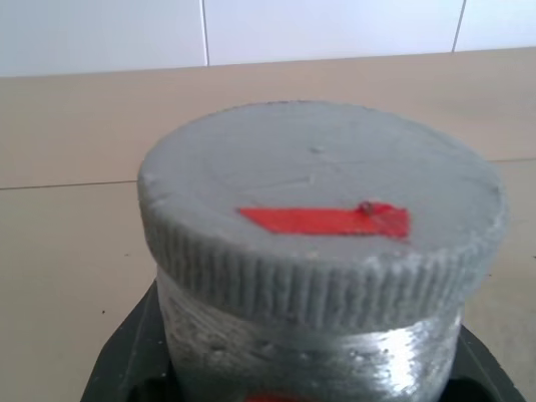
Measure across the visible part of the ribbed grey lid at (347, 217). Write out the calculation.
Real span ≈ 5.0 cm
Edges: (139, 199), (503, 232)
Apparent span = √((503 - 139)² + (232 - 199)²) = 365 px
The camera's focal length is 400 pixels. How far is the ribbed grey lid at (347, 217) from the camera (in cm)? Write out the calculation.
Depth = focal length · real span / apparent span = 400 · 5.0 / 365 = 5.5 cm
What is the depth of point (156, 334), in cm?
6.8
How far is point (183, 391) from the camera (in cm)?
6.3
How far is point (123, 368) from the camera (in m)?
0.062
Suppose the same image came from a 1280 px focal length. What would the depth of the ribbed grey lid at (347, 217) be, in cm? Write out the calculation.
Depth = focal length · real span / apparent span = 1280 · 5.0 / 365 = 17.5 cm
